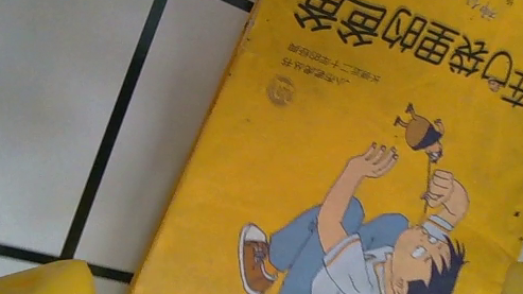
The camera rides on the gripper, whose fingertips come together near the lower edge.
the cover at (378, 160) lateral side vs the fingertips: right
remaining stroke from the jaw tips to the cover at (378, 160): 5.8cm
